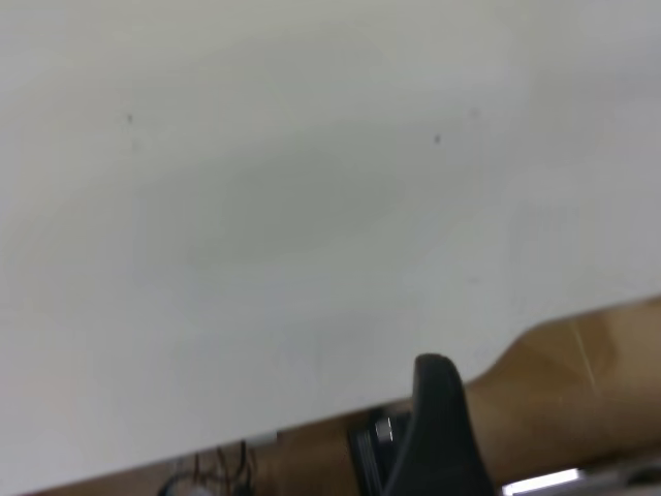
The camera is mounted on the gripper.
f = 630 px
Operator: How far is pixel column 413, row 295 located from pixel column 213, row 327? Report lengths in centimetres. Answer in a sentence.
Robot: The distance of pixel column 413, row 295 from pixel column 213, row 327 is about 13.1cm.
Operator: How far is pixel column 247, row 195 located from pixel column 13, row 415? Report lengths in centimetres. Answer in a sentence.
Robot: The distance of pixel column 247, row 195 from pixel column 13, row 415 is about 20.4cm.
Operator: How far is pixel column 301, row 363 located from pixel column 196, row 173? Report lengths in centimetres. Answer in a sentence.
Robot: The distance of pixel column 301, row 363 from pixel column 196, row 173 is about 14.8cm.
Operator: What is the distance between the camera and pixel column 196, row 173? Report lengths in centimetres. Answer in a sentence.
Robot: The distance between the lens and pixel column 196, row 173 is 43.4cm.
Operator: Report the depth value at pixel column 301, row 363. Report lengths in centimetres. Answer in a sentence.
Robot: In this image, the depth of pixel column 301, row 363 is roughly 40.2cm.
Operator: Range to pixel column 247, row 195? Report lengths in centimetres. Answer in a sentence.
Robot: The distance from the camera to pixel column 247, row 195 comes out to 42.9cm.
